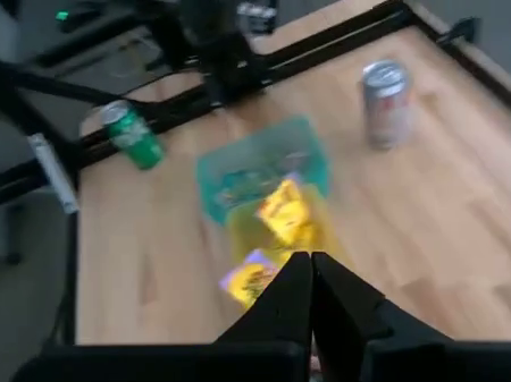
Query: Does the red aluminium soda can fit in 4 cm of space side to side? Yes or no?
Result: No.
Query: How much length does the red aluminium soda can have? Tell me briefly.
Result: close to 13.0 cm
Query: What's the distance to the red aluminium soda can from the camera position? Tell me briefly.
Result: Roughly 48.5 cm.
